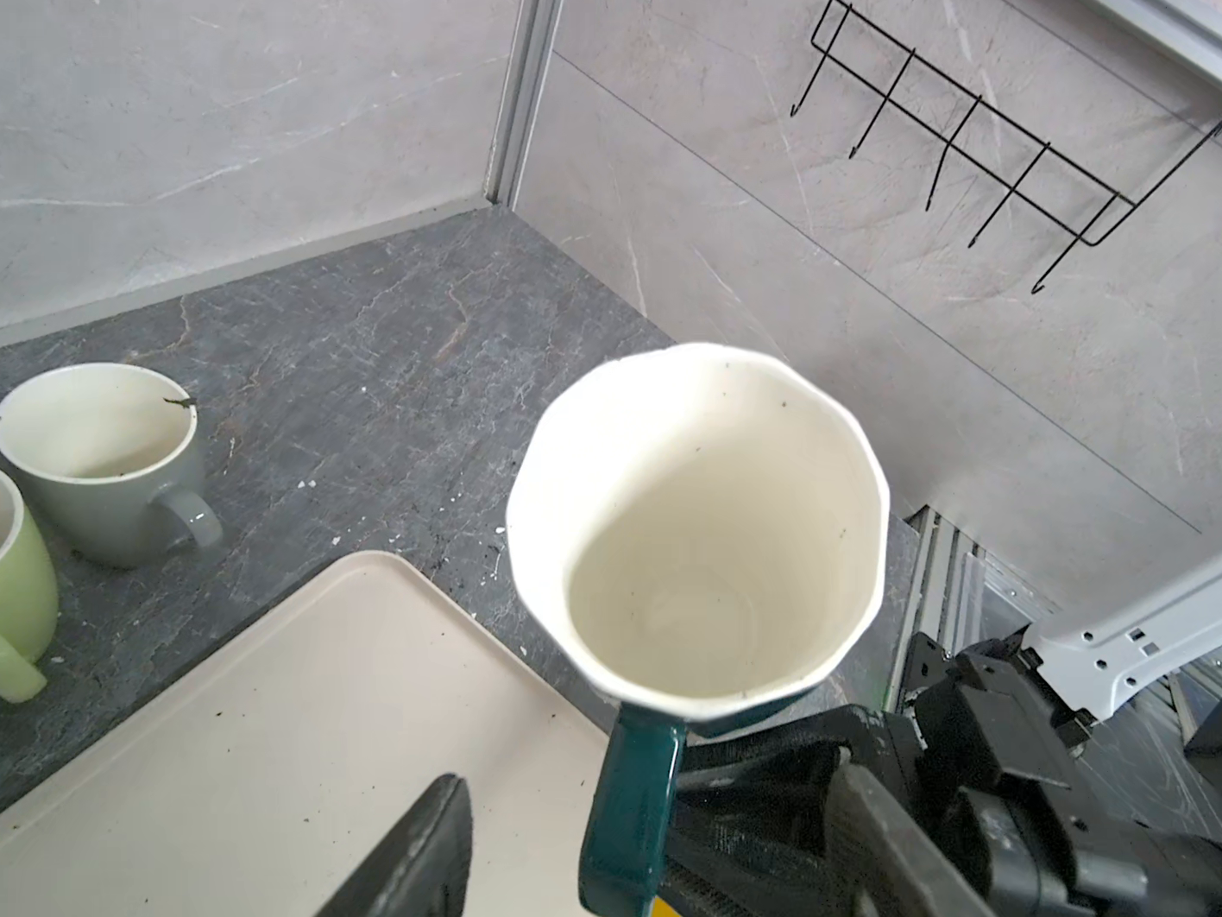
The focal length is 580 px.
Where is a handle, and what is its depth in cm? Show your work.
Location: (631, 818)
Edge pixels: (591, 807), (669, 823)
Apparent size = sqrt((669 - 591)**2 + (823 - 807)**2) = 80 px
Actual size ~ 1.6 cm
Depth = focal length * actual size / apparent size = 580 * 1.6 / 80 = 11.6 cm
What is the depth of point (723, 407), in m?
0.140
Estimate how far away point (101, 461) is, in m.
0.337
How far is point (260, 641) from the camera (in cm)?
36.6
